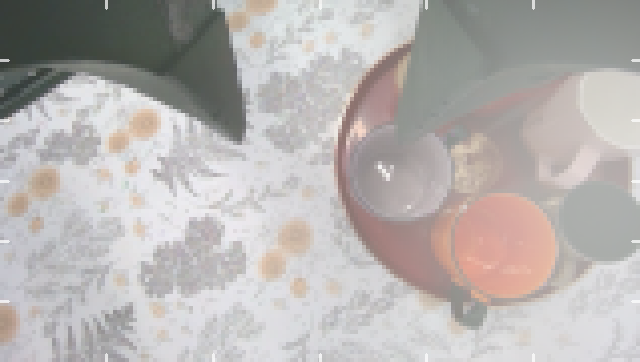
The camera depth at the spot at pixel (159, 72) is 7.0 centimeters.
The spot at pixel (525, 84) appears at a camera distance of 8.0 centimeters.
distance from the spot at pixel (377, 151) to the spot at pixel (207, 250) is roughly 22.5 centimeters
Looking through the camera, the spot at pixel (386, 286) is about 35.4 centimeters away.
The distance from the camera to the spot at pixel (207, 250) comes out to 37.6 centimeters.
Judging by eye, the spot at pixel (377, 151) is 35.6 centimeters from the camera.
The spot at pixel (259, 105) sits 39.7 centimeters from the camera.
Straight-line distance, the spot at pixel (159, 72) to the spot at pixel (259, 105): 33.5 centimeters.
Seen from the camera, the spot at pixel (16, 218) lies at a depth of 40.2 centimeters.
